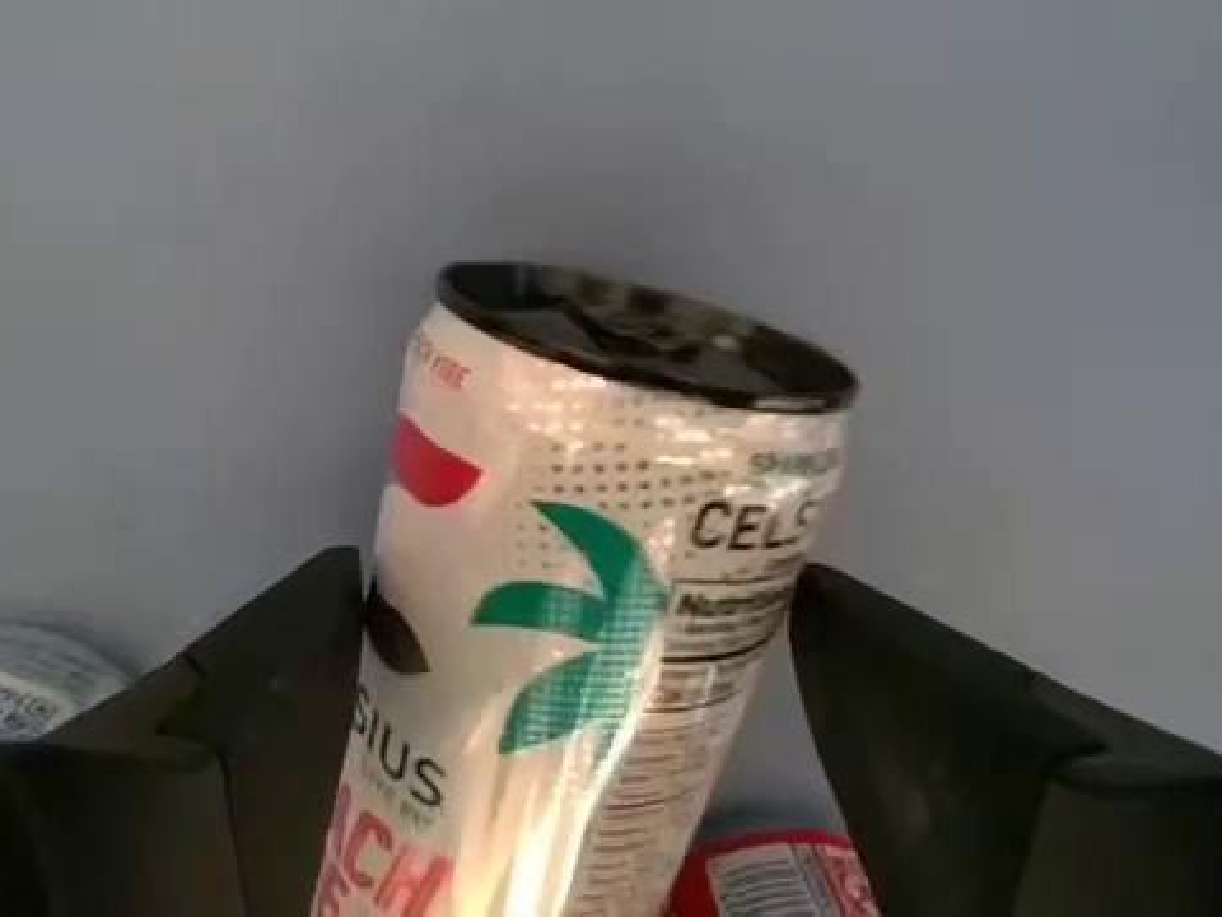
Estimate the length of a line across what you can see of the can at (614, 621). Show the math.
Physical size ~ 4.4 cm
Edge pixels: (376, 581), (762, 646)
Apparent size = sqrt((762 - 376)**2 + (646 - 581)**2) = 391 px
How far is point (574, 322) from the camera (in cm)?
10.5
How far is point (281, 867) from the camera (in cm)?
7.6
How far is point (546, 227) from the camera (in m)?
0.128
